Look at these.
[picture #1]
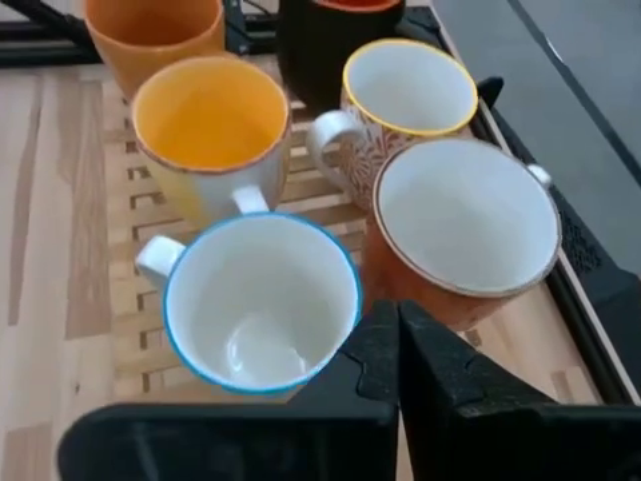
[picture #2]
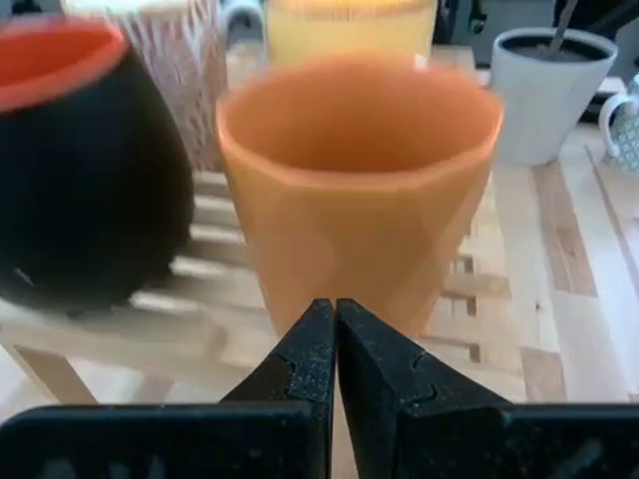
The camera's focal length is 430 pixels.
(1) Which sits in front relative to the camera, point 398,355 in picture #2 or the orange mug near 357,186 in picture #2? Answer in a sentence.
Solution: Point 398,355 in picture #2 is in front.
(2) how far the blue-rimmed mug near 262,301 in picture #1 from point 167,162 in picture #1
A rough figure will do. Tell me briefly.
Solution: Best guess: 9 centimetres.
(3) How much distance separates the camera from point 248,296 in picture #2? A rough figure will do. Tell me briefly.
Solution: Around 22 centimetres.
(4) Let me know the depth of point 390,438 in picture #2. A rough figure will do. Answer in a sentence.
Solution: The depth is 6 centimetres.
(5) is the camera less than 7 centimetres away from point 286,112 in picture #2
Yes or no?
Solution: No.
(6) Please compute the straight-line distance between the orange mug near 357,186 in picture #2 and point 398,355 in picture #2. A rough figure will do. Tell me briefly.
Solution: 4 centimetres
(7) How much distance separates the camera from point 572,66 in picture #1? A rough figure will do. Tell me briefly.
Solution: Approximately 213 centimetres.
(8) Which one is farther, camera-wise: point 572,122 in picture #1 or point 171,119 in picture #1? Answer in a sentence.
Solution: I'd go with point 572,122 in picture #1.
